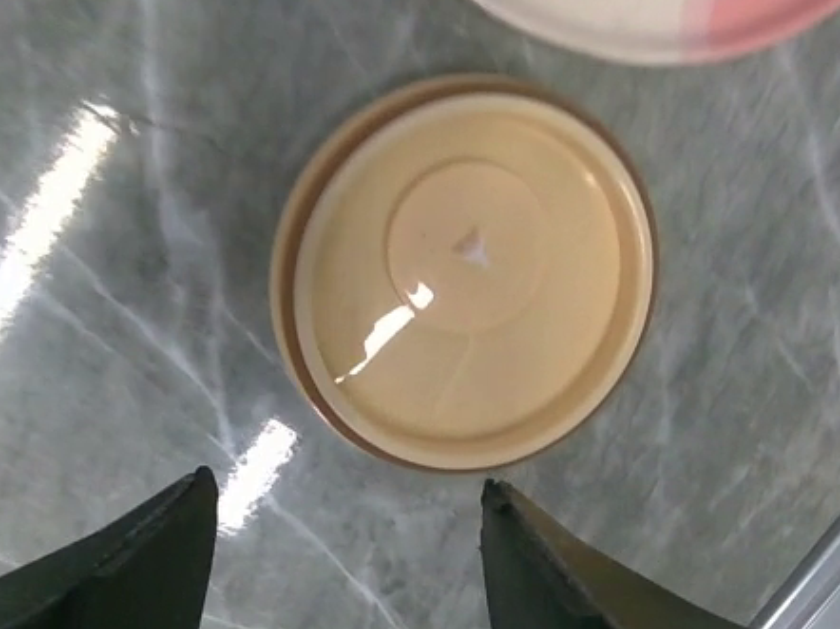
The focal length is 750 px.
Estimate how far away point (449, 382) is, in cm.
22.2
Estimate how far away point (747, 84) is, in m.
0.220
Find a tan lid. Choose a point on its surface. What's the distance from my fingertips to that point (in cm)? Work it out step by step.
Where the fingertips would meet: pixel (347, 494), depth: about 14.9 cm
Tan lid: pixel (462, 295), depth: about 21.1 cm
Ahead = object depth - fingertip depth = 21.1 - 14.9 = 6.2 cm
Right of the fingertips: about 3.0 cm
Down from the fingertips: about -4.9 cm
Straight-line distance = sqrt(ahead^2 + right^2 + down^2) = sqrt(6.2^2 + 3.0^2 + (-4.9)^2) = 8.5 cm
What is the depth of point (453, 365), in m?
0.220
